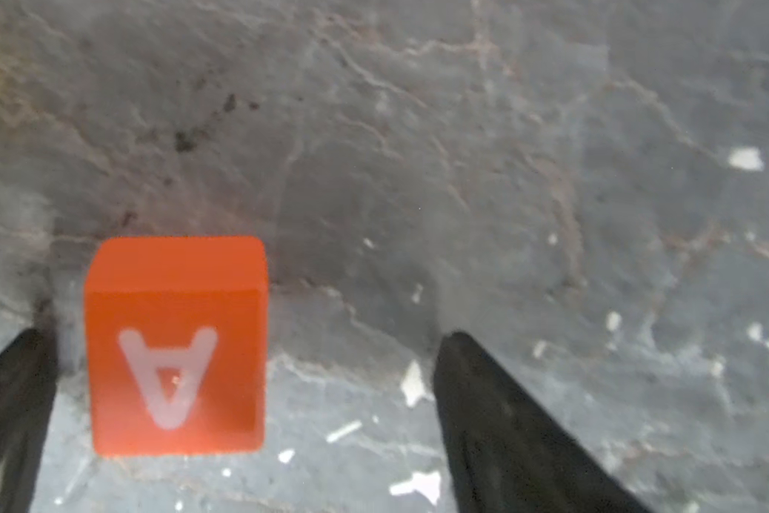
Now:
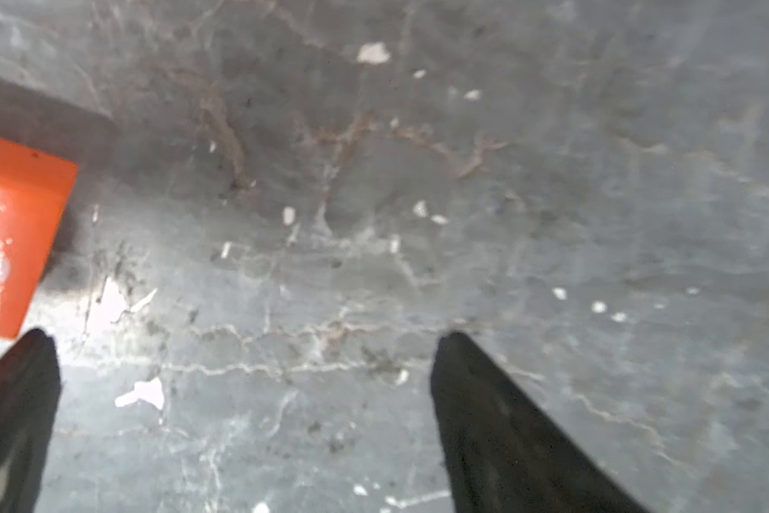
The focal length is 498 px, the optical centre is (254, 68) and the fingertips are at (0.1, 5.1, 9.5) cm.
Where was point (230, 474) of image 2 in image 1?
out of view
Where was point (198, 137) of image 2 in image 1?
[541, 227]
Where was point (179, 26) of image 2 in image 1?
[549, 108]
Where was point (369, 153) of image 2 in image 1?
[715, 266]
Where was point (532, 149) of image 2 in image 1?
out of view
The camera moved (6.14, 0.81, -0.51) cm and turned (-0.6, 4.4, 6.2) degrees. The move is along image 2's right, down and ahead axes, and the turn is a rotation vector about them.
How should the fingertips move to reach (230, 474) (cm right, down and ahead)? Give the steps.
Match in image 1: out of view, so can't triangulate
Depth by eye ≈ 12.3 cm
Right of the camera ≈ -0.6 cm
Down from the camera ≈ 9.4 cm
Offset = (right, down, depth) - fingertips = (-0.6, 9.4, 12.3) - (0.1, 5.1, 9.5) = (-0.7, 4.3, 2.8) cm
Between the fingers? no
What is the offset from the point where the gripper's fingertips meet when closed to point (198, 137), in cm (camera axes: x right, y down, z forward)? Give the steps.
Match in image 1: (541, 227)
Lens distortion: small
With the camera's turn undone = (541, 227) rotated by (0.6, -4.4, -6.2) degrees = (506, 186)
Parallax in x = 506 - 198 = 308 px
Pixels from centre = 506 - 254 = 252 px
Depth = (focal length * move right - pixels from centre * move ahead) / parallax = (498 * 6.14 - 252 * (-0.51)) / 308 = (3057.72 - (-128.52)) / 308 = 3186.24 / 308 = 10.3 cm
Right of the camera = (x - centre x) * depth / focal length = (198 - 254) * 10.3 / 498 = -1.2 cm
Down from the camera = (y - centre y) * depth / focal length = (137 - 68) * 10.3 / 498 = 1.4 cm
Offset = (right, down, depth) - fingertips = (-1.2, 1.4, 10.3) - (0.1, 5.1, 9.5) = (-1.3, -3.7, 0.8) cm
Between the fingers? no
